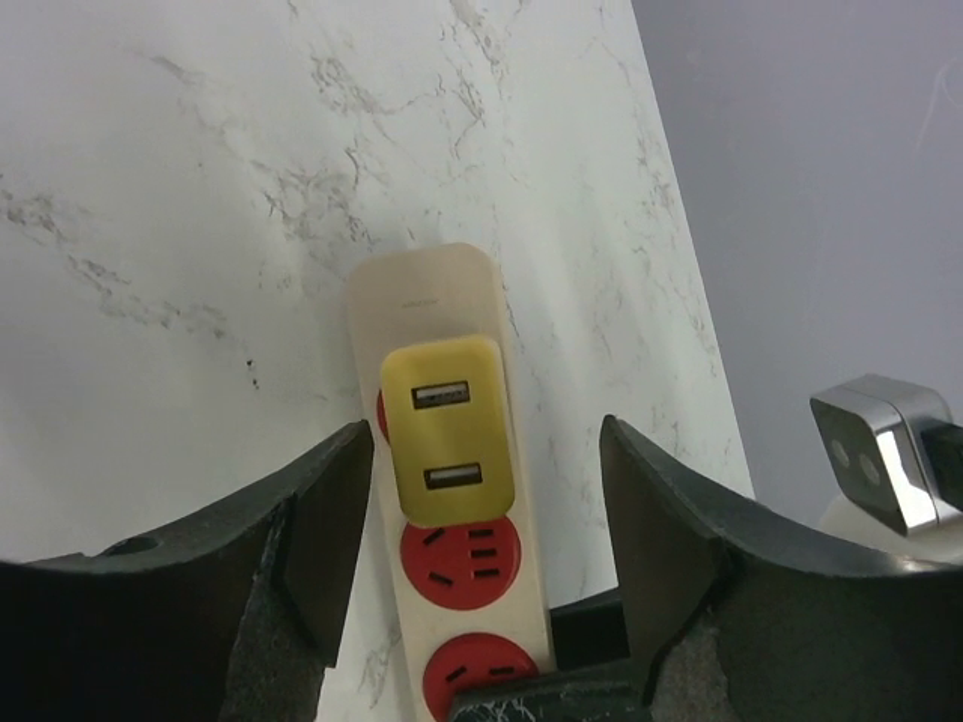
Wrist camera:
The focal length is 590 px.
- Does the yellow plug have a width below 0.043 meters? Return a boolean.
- True
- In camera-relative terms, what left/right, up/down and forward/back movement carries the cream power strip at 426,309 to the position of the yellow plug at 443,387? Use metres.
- 0.007 meters to the right, then 0.021 meters down, then 0.035 meters back
